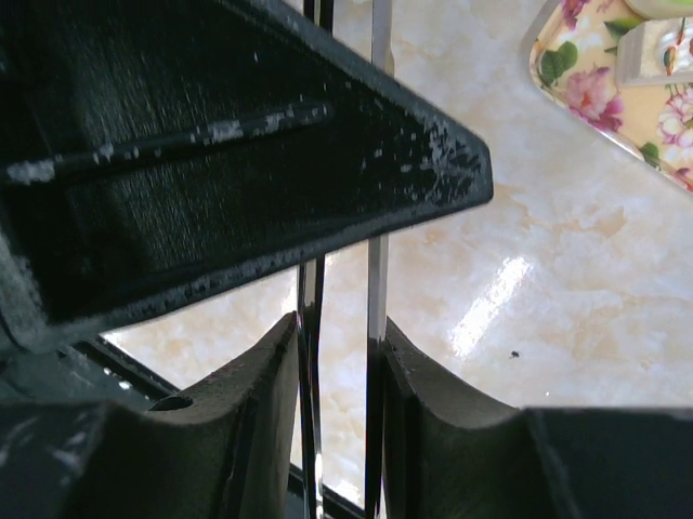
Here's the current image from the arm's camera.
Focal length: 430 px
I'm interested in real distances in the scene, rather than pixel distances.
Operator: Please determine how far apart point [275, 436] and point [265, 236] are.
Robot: 0.047 m
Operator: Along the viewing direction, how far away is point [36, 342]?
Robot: 0.057 m
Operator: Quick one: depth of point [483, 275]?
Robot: 0.287 m
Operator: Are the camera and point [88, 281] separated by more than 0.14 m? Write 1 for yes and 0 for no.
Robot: 0
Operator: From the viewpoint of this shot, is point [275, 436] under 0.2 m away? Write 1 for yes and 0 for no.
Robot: 1
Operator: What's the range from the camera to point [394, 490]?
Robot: 0.088 m
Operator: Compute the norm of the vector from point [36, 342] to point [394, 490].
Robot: 0.071 m
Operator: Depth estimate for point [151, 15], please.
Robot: 0.063 m
